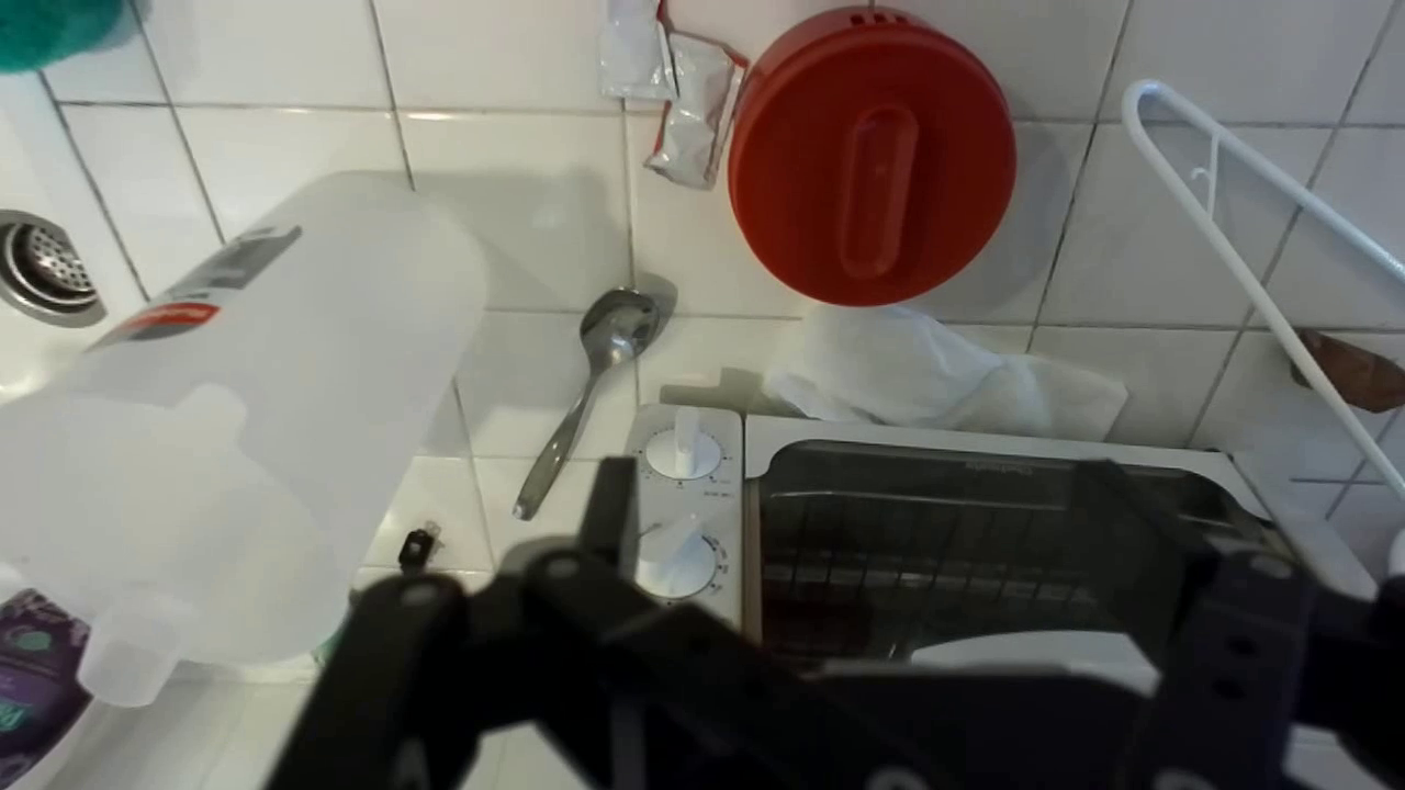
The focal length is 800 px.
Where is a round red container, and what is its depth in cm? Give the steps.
Location: (870, 166)
Edge pixels: (733, 132), (1012, 185)
Apparent span = √((1012 − 733)² + (185 − 132)²) = 284 px
True span ≈ 11.8 cm
Distance from the camera = focal length × true span / apparent span = 800 × 11.8 / 284 = 33.2 cm
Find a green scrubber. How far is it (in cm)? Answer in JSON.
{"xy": [66, 36], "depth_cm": 34.6}
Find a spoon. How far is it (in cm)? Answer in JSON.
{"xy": [621, 316], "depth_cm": 42.8}
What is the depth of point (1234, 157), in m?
0.39
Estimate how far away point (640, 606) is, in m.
0.10
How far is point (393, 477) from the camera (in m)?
0.33
